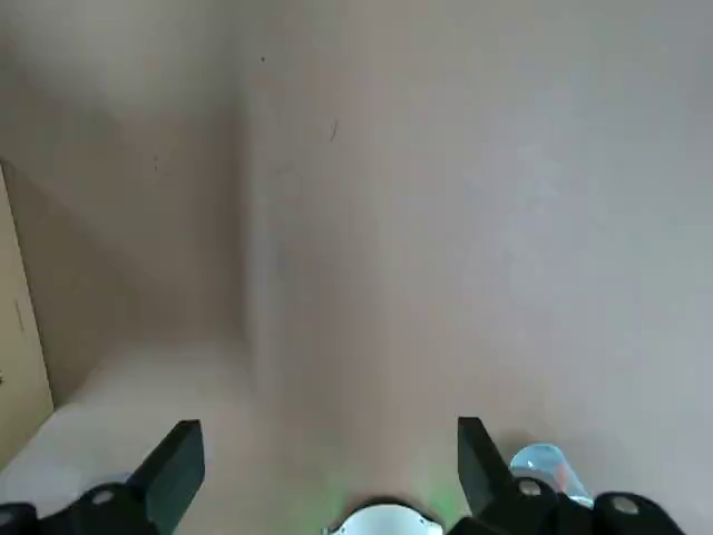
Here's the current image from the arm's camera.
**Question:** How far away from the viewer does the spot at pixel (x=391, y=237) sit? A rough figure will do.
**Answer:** Roughly 508 millimetres from the viewpoint.

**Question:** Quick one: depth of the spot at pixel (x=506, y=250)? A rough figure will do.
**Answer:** I'd estimate 518 millimetres.

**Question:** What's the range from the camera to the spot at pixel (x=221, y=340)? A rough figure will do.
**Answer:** Depth: 554 millimetres.

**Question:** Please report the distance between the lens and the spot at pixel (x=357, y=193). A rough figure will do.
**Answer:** It's 487 millimetres away.

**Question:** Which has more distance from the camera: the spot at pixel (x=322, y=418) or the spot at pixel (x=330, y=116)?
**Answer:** I think the spot at pixel (x=322, y=418).

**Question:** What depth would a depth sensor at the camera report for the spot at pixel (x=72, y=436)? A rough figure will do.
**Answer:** It's about 600 millimetres away.

